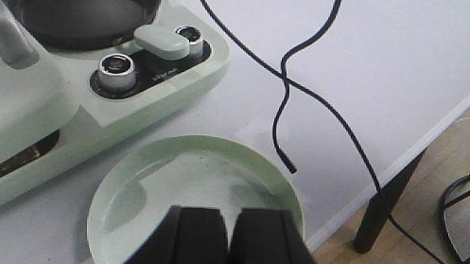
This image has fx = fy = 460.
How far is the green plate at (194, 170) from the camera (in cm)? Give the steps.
Real size ≈ 17.9 cm
Edge pixels: (88, 217), (283, 175)
Size in the image = √((283 − 88)² + (217 − 175)²) = 199 px
Distance from the camera = focal length × real size ÷ size in the image = 460 × 17.9 ÷ 199 = 41.4 cm
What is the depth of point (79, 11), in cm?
51.6
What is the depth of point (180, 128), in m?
0.492
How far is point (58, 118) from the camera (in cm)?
36.3
